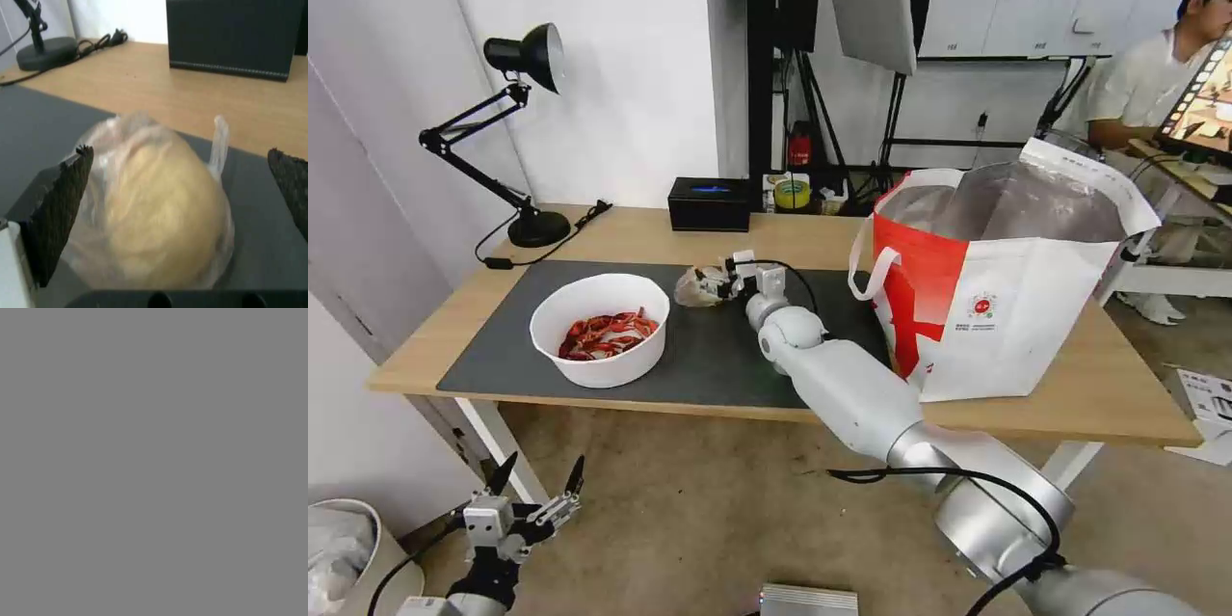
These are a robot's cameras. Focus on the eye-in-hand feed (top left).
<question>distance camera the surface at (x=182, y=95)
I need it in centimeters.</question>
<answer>Roughly 31.3 centimeters from the viewpoint.</answer>
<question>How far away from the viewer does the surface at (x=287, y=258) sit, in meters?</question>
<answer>About 0.136 meters.</answer>
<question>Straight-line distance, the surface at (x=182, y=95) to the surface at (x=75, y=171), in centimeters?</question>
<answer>Looks like 23.6 centimeters.</answer>
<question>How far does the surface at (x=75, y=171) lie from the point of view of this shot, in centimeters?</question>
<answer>Somewhere near 10.5 centimeters.</answer>
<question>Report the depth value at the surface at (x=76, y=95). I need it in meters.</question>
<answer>0.366 meters from the camera.</answer>
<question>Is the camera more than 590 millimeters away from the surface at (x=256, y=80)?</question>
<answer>No.</answer>
